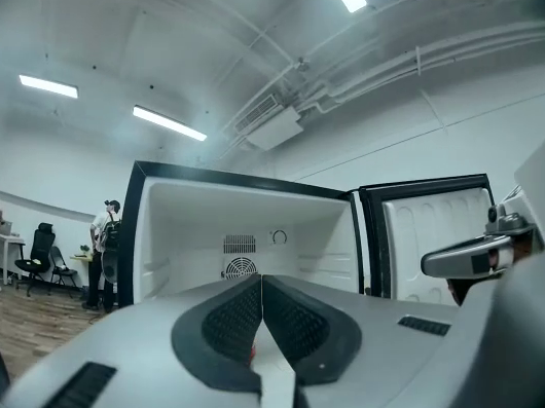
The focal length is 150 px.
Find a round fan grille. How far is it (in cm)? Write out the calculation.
Location: (240, 267)
Opposite edges: (226, 270), (253, 263)
Size in pixels = √((253 - 226)² + (270 - 263)²) = 28 px
Actual size ≈ 7.2 cm
Distance from the camera = focal length × actual size / size in pixels = 150 × 7.2 / 28 = 38.6 cm
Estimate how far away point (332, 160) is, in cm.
219.4
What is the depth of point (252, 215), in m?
0.34
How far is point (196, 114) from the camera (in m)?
2.62
